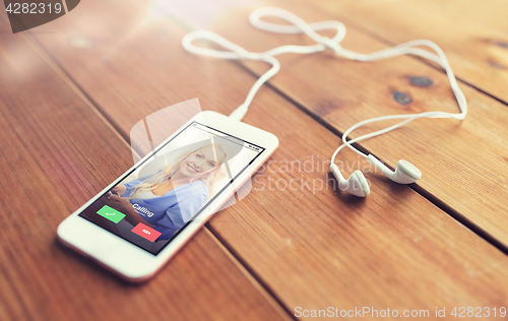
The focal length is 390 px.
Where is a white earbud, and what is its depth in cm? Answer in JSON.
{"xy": [338, 50], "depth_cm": 31.5}
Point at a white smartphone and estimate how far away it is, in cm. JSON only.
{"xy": [167, 195], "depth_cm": 20.9}
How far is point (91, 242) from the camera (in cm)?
18.8
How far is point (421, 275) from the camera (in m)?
0.183
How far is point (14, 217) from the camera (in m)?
0.204
